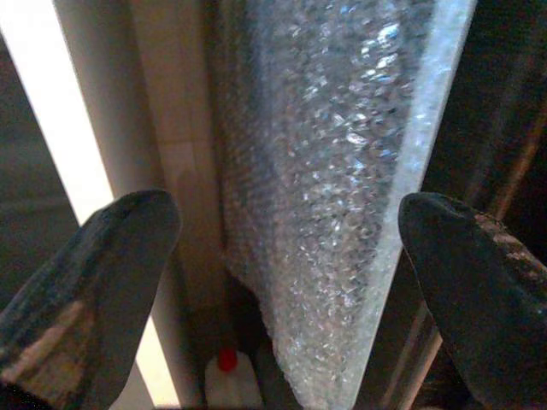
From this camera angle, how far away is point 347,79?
12.9 cm

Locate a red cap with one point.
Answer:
(227, 357)

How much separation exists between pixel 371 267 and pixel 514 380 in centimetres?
9.5

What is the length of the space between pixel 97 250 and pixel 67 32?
0.107 meters

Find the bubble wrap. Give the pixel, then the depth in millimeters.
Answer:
(333,171), 149 millimeters

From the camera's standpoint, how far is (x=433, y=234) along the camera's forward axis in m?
0.084

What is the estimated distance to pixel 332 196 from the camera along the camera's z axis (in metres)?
0.154

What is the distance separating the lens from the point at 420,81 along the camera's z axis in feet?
0.381

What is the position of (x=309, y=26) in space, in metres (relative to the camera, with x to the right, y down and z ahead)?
(0.015, -0.070, 0.138)

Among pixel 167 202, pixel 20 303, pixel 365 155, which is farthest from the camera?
pixel 365 155

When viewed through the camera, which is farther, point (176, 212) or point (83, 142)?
point (83, 142)

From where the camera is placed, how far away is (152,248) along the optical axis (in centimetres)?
8.4

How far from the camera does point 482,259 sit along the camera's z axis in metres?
0.067

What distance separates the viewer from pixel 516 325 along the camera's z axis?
5.9cm

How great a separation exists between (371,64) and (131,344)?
0.364 feet

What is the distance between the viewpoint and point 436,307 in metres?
0.083

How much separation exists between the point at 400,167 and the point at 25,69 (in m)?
0.143

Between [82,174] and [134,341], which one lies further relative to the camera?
[82,174]

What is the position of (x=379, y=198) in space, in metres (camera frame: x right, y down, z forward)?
(0.042, -0.001, 0.137)
